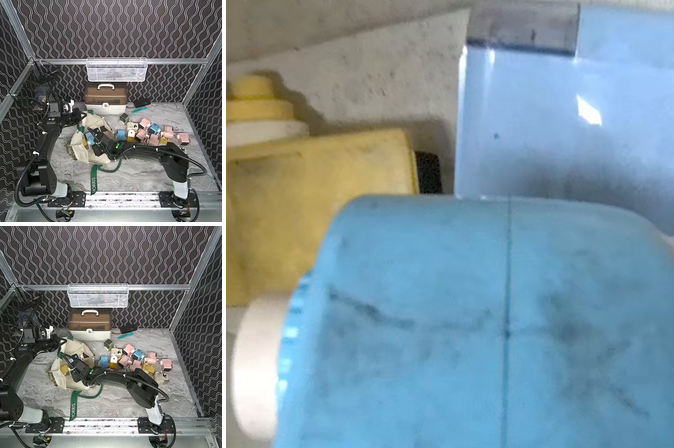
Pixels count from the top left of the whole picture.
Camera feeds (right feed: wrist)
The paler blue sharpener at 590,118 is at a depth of 6.1 in.
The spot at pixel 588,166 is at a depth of 6.2 in.
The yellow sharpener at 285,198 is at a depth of 7.5 in.
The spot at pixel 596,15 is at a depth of 6.1 in.
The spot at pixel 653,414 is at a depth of 2.5 in.
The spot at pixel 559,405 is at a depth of 2.5 in.
